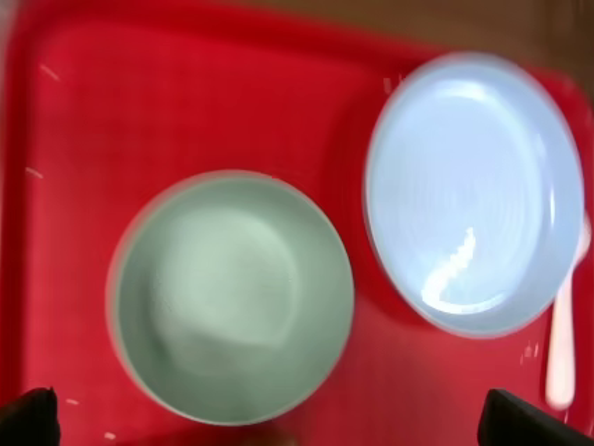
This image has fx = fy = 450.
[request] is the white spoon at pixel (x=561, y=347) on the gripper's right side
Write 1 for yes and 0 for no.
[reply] 1
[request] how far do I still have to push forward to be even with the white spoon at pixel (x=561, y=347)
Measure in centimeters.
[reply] Looks like 20.5 cm.
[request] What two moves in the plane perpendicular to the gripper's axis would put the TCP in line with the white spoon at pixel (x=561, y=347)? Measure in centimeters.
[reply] Move the gripper 22.1 cm to the right and 14.4 cm down.
